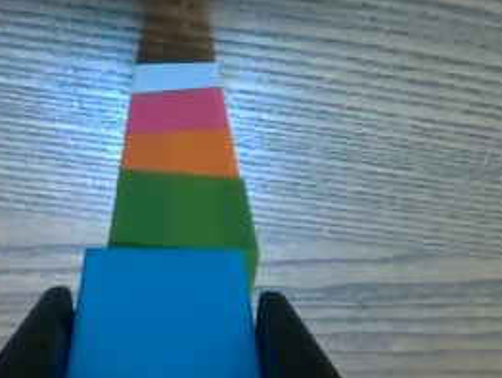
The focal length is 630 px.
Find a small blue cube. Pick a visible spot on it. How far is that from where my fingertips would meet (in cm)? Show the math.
Where the fingertips would meet: pixel (161, 326), depth ≈ 9.9 cm
Small blue cube: pixel (165, 369), depth ≈ 7.9 cm
Ahead = object depth − fingertip depth = 7.9 − 9.9 = -2.0 cm
Right of the fingertips ≈ 0.0 cm
Down from the fingertips ≈ -0.1 cm
Total distance = √(ahead² + right² + down²) = √((-2.0)² + 0.0² + (-0.1)²) = 2.0 cm
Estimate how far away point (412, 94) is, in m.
0.205
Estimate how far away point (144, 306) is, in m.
0.086
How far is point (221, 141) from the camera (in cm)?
14.7
